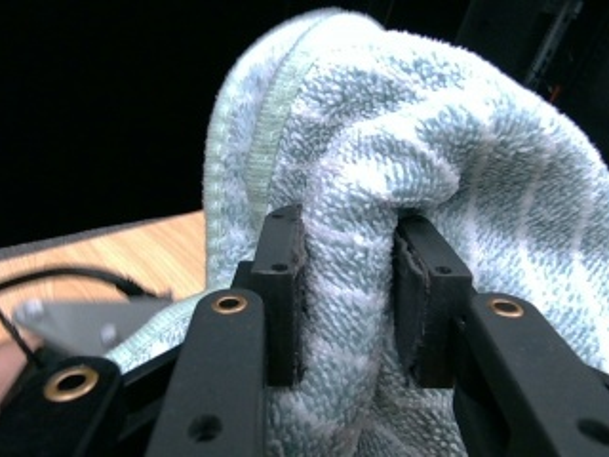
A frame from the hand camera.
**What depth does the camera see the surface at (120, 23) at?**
The distance between the lens and the surface at (120, 23) is 90.6 cm.

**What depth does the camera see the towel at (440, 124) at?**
The distance between the lens and the towel at (440, 124) is 8.7 cm.

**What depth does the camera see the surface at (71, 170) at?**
The distance between the lens and the surface at (71, 170) is 100.4 cm.

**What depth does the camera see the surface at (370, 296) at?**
The distance between the lens and the surface at (370, 296) is 8.8 cm.

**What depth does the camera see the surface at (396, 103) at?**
The distance between the lens and the surface at (396, 103) is 9.1 cm.

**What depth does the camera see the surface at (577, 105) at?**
The distance between the lens and the surface at (577, 105) is 155.0 cm.

